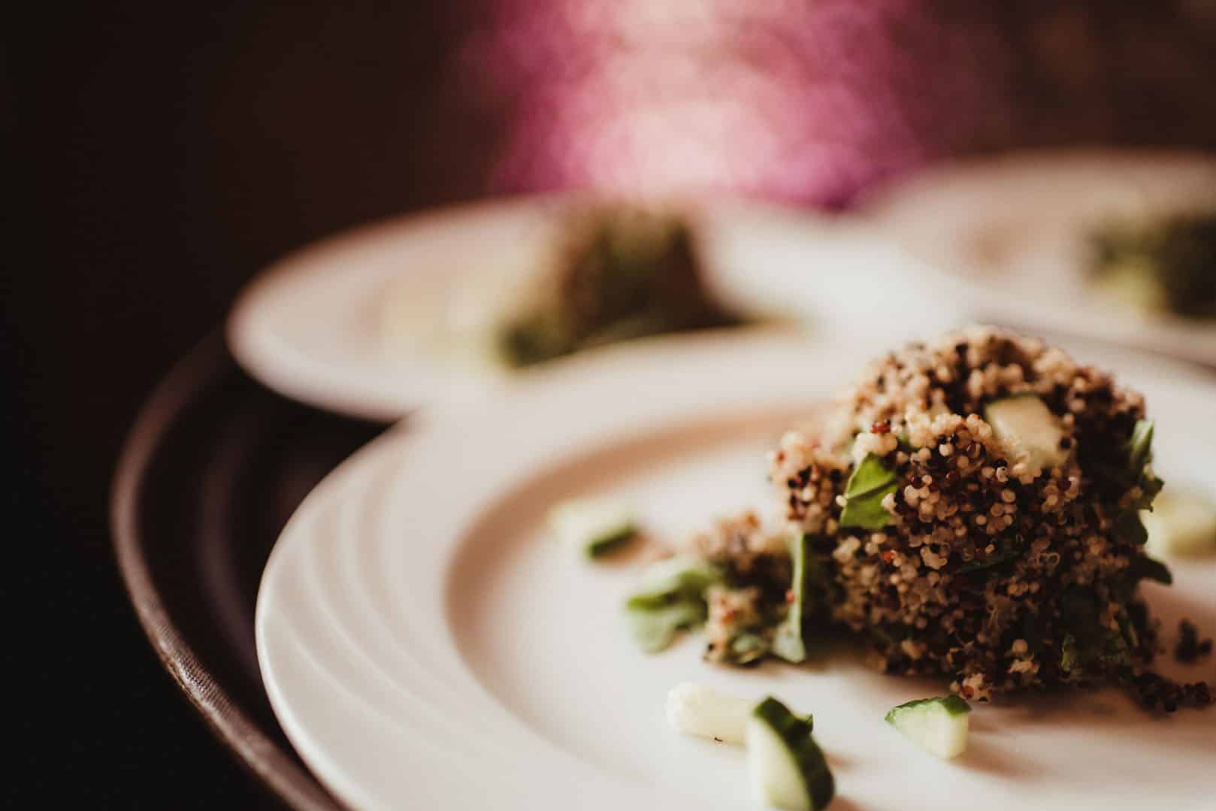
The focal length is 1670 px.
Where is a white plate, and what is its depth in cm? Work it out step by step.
Position in the image: (471, 255)
Edges: (228, 331), (947, 319)
Size in pixels = √((947 - 228)² + (331 - 319)²) = 719 px
True size ≈ 24.8 cm
Distance from the camera = focal length × true size / size in pixels = 1670 × 24.8 / 719 = 57.6 cm
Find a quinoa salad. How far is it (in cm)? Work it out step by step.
Position in the image: (955, 529)
Edges: (630, 603), (1150, 505)
Size in pixels = √((1150 - 630)² + (603 - 505)²) = 529 px
True size ≈ 11.0 cm
Distance from the camera = focal length × true size / size in pixels = 1670 × 11.0 / 529 = 34.7 cm
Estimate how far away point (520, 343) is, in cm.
52.5
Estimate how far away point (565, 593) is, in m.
0.39
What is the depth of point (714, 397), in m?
0.46
